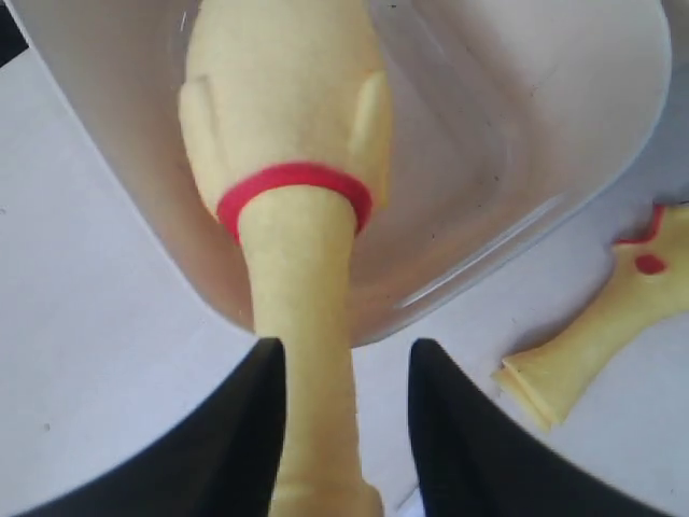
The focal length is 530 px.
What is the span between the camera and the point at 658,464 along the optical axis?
0.288 m

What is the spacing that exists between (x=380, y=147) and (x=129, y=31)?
15.6 cm

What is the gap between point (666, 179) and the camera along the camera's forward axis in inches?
11.96

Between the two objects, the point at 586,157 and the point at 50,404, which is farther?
the point at 50,404

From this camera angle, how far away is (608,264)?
301 mm

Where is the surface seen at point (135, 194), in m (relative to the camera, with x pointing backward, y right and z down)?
(-0.175, -0.068, -0.013)

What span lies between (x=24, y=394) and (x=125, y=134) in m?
0.216

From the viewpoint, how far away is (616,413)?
0.293 m

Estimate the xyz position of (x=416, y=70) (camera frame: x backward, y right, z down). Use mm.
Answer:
(-318, 44, -98)

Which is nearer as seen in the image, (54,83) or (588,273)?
(54,83)

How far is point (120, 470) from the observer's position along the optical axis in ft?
0.225

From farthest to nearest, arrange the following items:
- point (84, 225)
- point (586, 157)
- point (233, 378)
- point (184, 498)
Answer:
1. point (84, 225)
2. point (586, 157)
3. point (233, 378)
4. point (184, 498)

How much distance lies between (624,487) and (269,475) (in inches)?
10.42

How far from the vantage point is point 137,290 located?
325 mm

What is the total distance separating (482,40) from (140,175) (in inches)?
7.95

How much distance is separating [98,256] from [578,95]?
0.281 m

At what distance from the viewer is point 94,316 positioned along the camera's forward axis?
12.83 inches

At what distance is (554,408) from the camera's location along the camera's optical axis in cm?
26.2

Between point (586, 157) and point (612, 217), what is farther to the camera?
point (612, 217)

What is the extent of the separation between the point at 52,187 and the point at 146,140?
16.9cm

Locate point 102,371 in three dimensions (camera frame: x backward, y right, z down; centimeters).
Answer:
(-32.2, -14.4, 8.2)

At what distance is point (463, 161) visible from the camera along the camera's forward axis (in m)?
0.310

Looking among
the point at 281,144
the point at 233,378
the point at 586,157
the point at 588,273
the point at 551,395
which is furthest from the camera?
the point at 588,273
